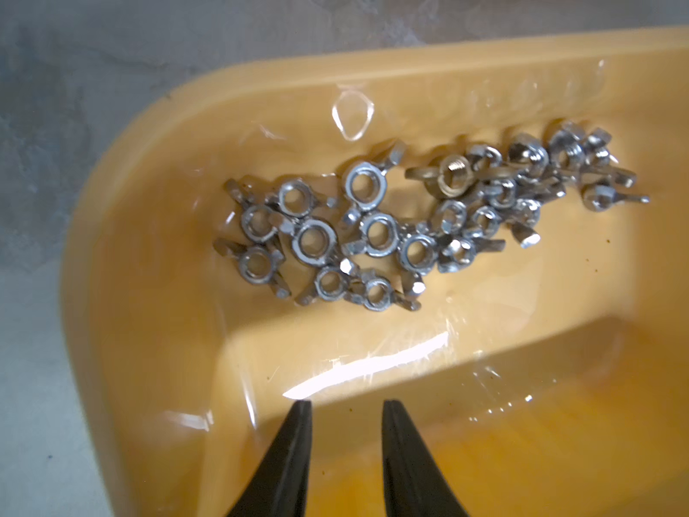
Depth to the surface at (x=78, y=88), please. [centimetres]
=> Around 10.8 centimetres
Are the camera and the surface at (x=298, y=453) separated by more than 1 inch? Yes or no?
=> Yes
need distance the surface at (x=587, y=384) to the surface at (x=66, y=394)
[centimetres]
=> Around 25.9 centimetres
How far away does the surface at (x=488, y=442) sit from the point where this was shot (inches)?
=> Around 6.0 inches
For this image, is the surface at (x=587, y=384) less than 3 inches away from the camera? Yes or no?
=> No
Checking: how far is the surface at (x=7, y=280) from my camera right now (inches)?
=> Around 4.4 inches
